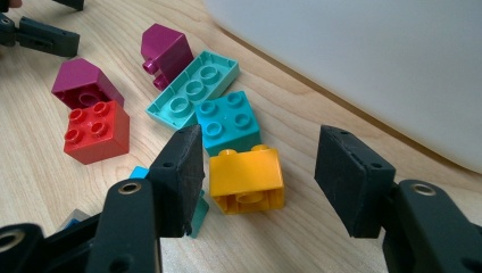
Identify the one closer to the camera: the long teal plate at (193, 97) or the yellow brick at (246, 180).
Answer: the yellow brick
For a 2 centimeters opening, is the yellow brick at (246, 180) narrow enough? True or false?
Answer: false
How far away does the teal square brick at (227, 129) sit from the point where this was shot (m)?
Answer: 0.136 meters
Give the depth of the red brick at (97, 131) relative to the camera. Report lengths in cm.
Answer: 15.2 centimeters
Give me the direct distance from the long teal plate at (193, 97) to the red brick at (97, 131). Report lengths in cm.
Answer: 6.3 centimeters
